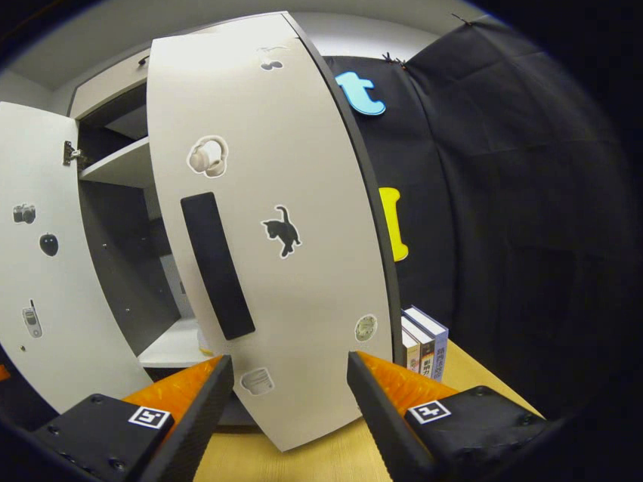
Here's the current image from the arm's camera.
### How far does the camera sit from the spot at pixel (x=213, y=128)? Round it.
The spot at pixel (x=213, y=128) sits about 24 cm away.

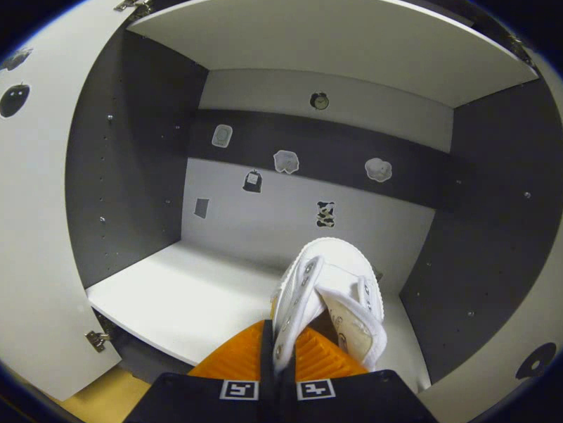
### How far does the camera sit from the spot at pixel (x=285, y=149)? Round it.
The spot at pixel (x=285, y=149) sits about 39 cm away.

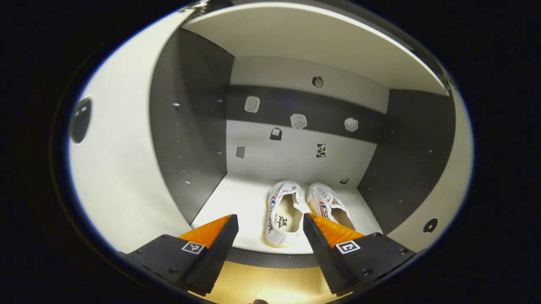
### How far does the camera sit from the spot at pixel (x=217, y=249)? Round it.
The spot at pixel (x=217, y=249) sits about 7 cm away.

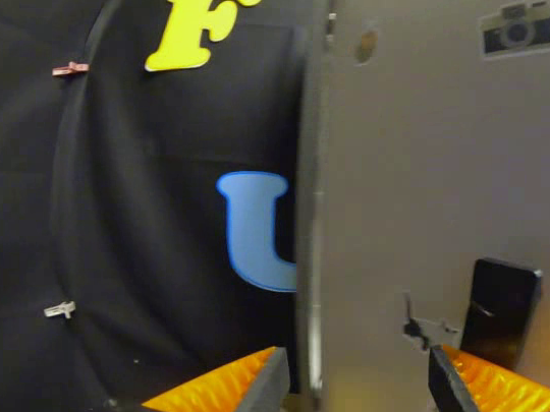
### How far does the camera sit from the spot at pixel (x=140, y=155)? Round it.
The spot at pixel (x=140, y=155) sits about 77 cm away.

